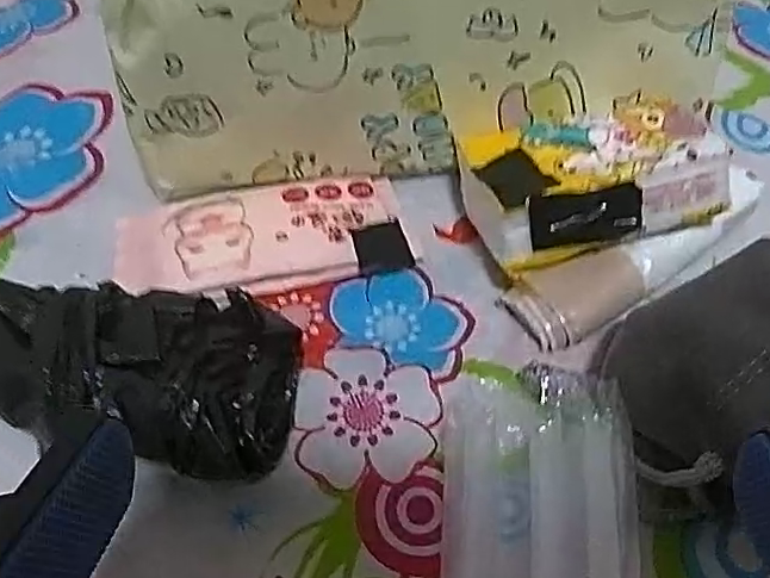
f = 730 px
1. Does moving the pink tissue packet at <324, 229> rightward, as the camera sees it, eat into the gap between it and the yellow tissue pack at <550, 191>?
Yes
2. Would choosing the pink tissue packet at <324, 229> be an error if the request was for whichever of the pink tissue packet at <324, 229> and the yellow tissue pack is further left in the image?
No
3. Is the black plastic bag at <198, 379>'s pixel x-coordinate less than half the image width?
Yes
